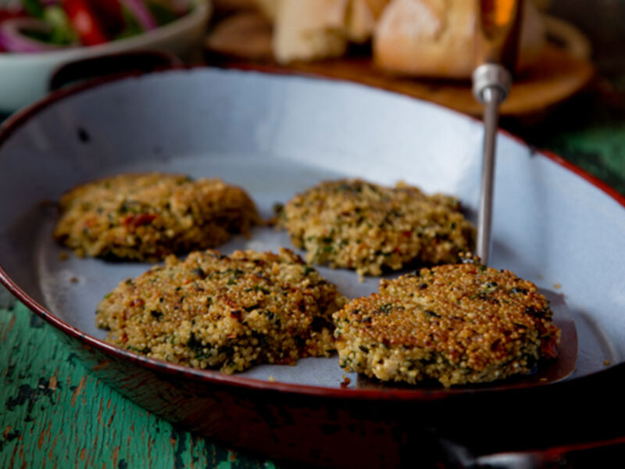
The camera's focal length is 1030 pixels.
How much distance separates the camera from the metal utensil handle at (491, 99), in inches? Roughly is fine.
Its depth is about 19 inches.
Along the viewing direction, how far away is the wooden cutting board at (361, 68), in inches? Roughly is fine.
Approximately 24 inches.
